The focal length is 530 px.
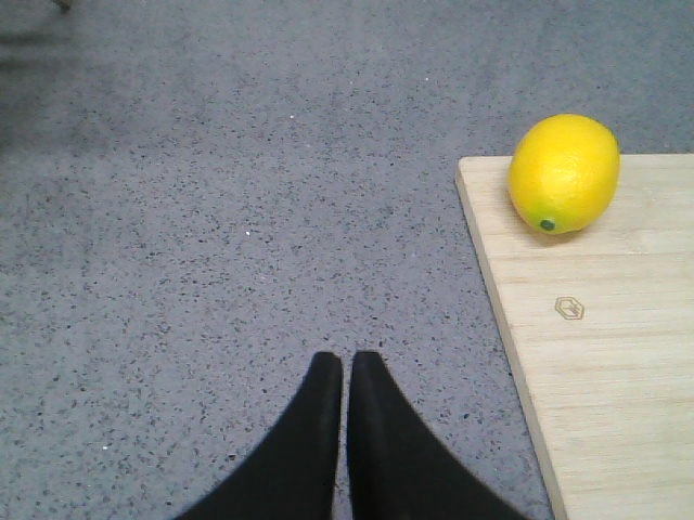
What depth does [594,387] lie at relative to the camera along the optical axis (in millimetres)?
290

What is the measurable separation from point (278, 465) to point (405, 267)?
29.1 centimetres

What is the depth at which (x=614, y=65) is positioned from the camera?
1.746 ft

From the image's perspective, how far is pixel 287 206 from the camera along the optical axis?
0.39 m

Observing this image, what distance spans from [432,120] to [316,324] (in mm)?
225

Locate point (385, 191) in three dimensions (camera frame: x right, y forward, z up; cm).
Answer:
(2.9, 40.4, 3.6)

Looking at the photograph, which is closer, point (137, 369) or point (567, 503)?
point (567, 503)

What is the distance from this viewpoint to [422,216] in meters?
0.39

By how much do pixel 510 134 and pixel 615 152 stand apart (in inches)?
5.21

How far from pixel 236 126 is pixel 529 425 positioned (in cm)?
31.2

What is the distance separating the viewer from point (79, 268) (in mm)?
345

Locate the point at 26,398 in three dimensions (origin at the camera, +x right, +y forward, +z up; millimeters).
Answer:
(-172, 289, -86)

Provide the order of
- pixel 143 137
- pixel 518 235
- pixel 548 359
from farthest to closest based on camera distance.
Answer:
pixel 143 137, pixel 518 235, pixel 548 359

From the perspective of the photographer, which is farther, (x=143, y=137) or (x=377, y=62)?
(x=377, y=62)

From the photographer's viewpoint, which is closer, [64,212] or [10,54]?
[64,212]

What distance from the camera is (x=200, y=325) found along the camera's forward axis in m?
0.32

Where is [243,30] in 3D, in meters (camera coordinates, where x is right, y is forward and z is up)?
(-0.104, 0.540, 0.208)

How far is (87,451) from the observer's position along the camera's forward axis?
27.3 centimetres

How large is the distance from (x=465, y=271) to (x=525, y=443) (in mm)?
114

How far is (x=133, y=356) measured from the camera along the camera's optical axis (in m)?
0.31

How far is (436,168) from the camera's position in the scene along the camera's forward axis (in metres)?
0.42

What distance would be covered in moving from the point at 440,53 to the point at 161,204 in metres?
0.31

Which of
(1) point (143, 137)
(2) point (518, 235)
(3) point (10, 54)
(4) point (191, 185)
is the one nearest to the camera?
(2) point (518, 235)
